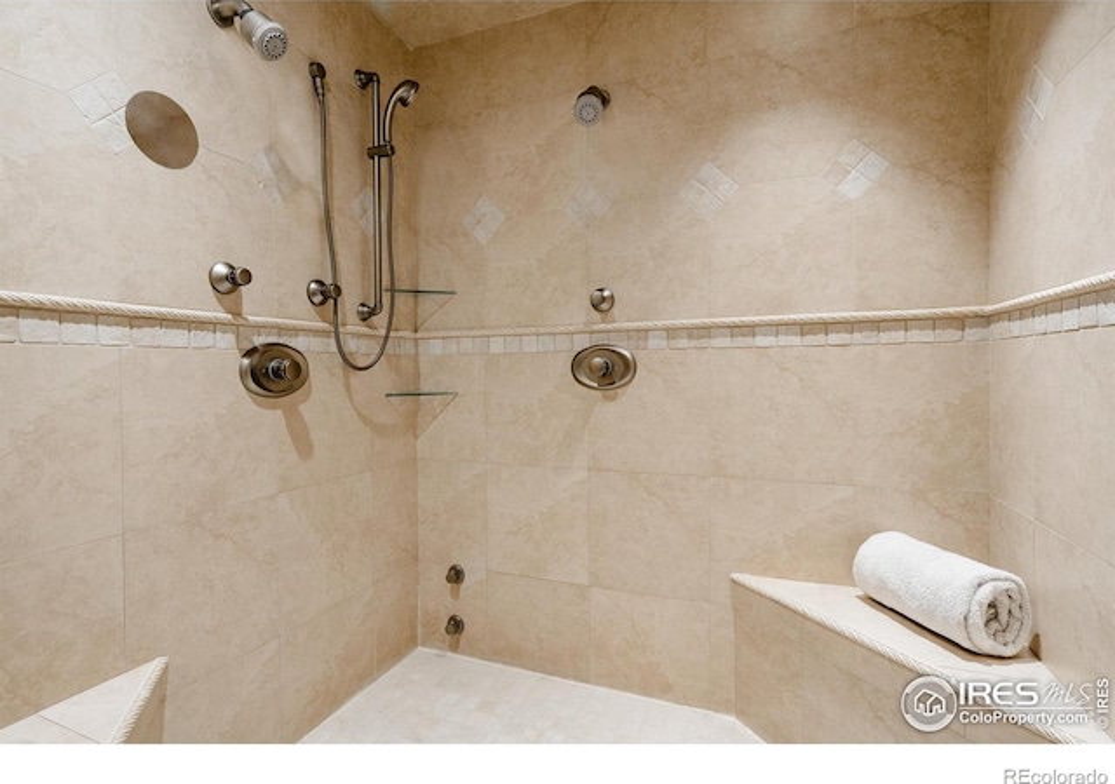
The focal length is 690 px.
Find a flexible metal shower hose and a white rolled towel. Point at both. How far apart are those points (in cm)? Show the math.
Flexible metal shower hose: pixel (377, 237), depth ≈ 180.9 cm
White rolled towel: pixel (946, 593), depth ≈ 131.1 cm
Gap across the image ≈ 144.0 cm
Depth gap = 180.9 - 131.1 = 49.8 cm
Total distance = √(gap across the image² + depth gap²) = √(144.0² + 49.8²) = 152.4 cm
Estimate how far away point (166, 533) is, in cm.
134.5
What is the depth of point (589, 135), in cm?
181.9
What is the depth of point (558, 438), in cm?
187.8
